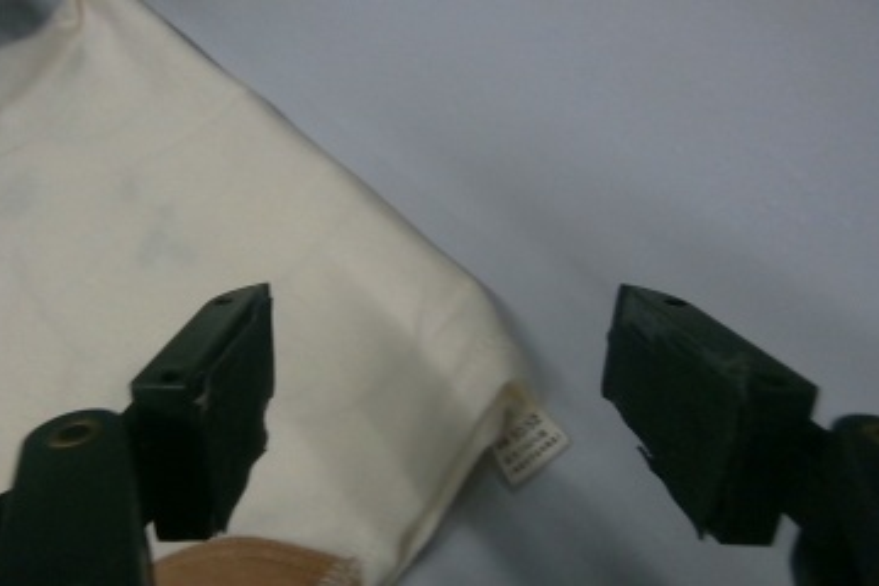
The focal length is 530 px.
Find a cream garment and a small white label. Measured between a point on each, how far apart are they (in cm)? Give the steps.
Cream garment: pixel (115, 194), depth ≈ 19.8 cm
Small white label: pixel (533, 443), depth ≈ 13.5 cm
Gap in the image plane ≈ 15.8 cm
Depth gap = 19.8 - 13.5 = 6.3 cm
Total distance = sqrt(gap in the image plane^2 + depth gap^2) = sqrt(15.8^2 + 6.3^2) = 17.0 cm
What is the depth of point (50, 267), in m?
0.187
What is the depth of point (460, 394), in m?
0.143
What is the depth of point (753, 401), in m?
0.065
